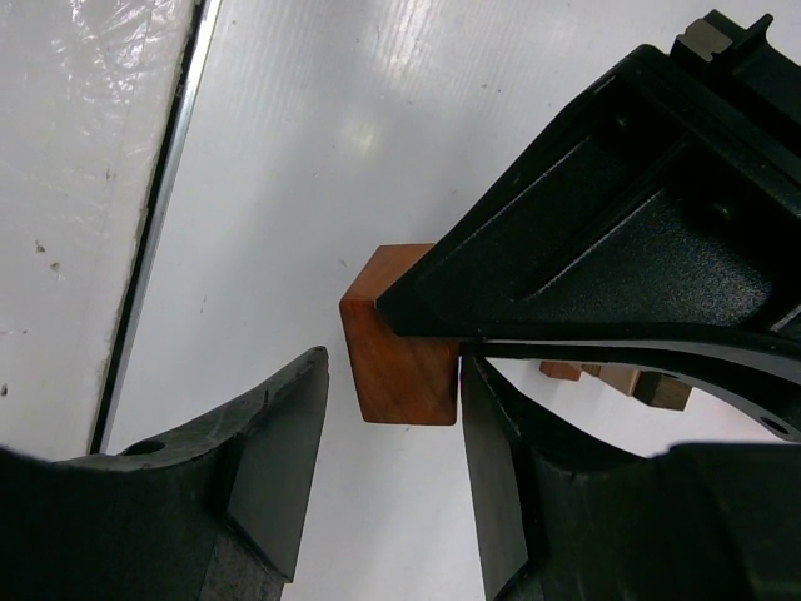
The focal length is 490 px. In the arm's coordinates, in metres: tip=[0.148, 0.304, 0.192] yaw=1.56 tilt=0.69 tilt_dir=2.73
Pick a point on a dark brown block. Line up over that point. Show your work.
Dark brown block: at (404, 376)
Where the gripper would land: (393, 358)
Error right in the image ~ 0.000 m
Error up in the image ~ 0.000 m
Image right, in the arm's axes = (cos(yaw), sin(yaw)) = (cos(1.56), sin(1.56)) = (0.011, 1.000)
Image up, in the arm's axes = (-sin(yaw), cos(yaw)) = (-1.000, 0.011)
Move = error right * image right + error up * image up = 0.000 * (0.011, 1.000) + 0.000 * (-1.000, 0.011) = (0.000, 0.000) m
Goal = tip + move = (0.148, 0.304) + (0.000, 0.000) = (0.148, 0.304) m
Distance to move = sqrt(0.000**2 + 0.000**2) = 0.000 m
Lined up before moving (within 0.02 m)? 0.000 < 0.02, so yes
